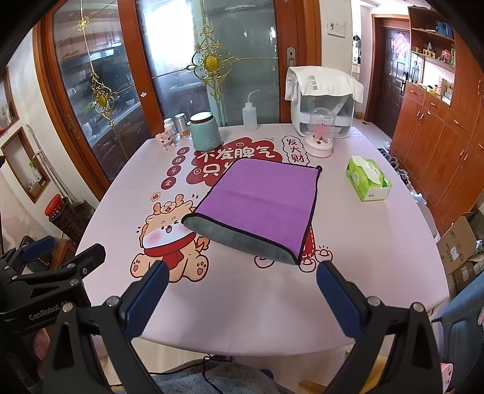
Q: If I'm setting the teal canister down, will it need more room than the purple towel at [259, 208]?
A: no
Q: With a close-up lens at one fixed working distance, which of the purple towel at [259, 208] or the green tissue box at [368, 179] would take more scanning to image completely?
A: the purple towel
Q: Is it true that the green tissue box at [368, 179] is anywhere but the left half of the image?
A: yes
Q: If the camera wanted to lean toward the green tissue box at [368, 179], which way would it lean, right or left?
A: right
